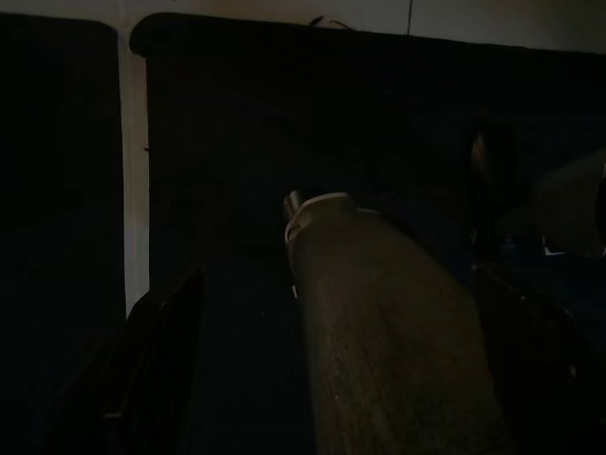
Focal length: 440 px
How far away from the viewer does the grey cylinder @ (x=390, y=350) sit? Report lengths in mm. 108 millimetres.
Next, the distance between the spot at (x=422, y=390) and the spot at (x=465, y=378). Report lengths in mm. 10 millimetres.
